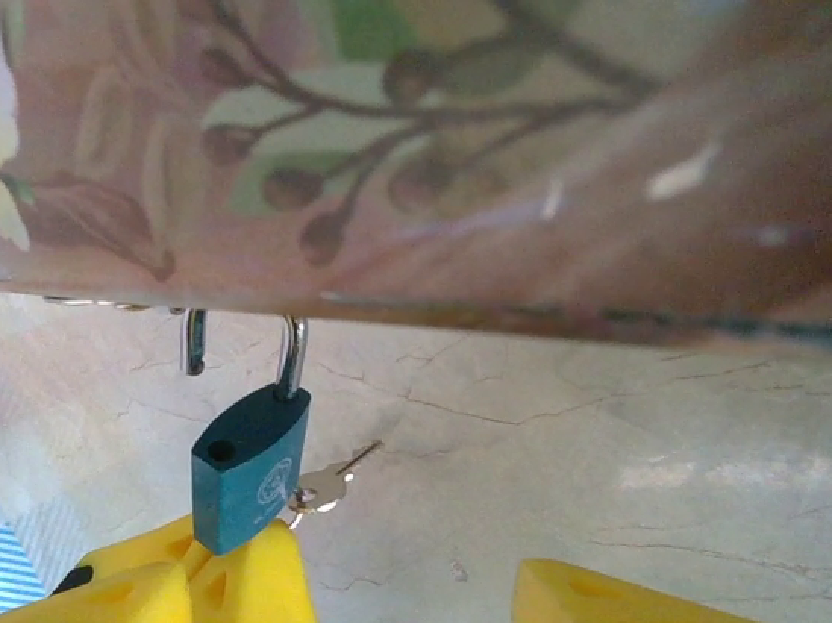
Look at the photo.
**Question:** Are my finger tips less than 12 mm off from the padlock?
**Answer:** No

